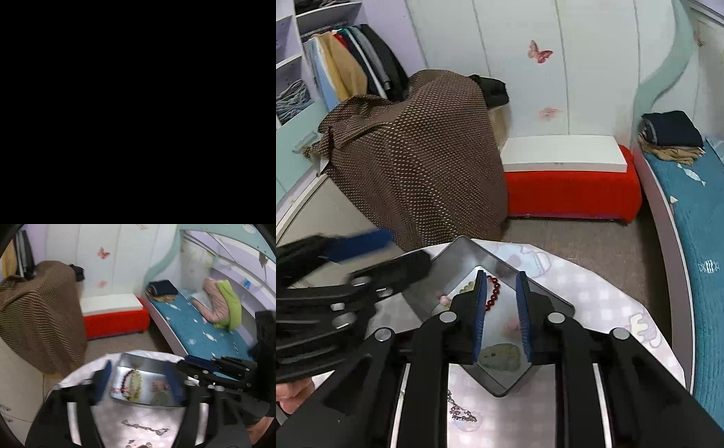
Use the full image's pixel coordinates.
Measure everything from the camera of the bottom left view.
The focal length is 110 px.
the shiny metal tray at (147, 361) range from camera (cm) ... 21.7
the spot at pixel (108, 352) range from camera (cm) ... 106.7
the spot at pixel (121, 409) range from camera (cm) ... 18.5
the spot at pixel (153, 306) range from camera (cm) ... 106.6
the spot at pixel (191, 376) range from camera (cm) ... 11.5
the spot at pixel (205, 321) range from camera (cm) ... 102.7
